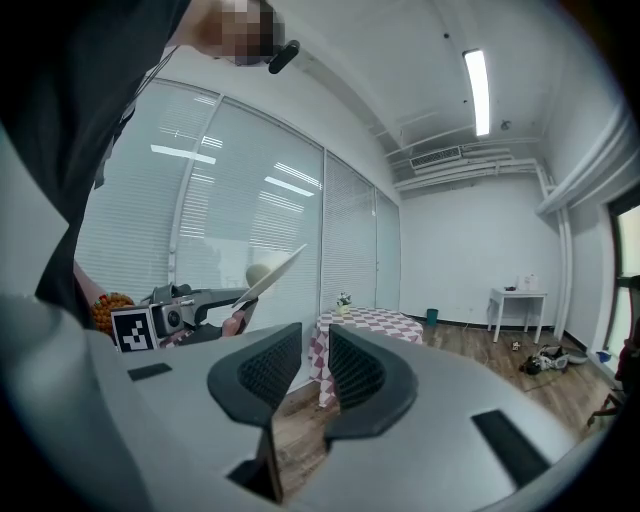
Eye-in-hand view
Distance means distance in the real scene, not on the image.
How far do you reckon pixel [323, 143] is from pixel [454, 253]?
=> 289.4 cm.
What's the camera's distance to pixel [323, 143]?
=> 143.5 cm.
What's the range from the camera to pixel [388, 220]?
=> 249.4 cm.
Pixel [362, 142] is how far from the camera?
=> 203.8 cm.
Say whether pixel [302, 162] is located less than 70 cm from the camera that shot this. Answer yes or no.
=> No.
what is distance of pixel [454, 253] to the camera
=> 227.4 cm.
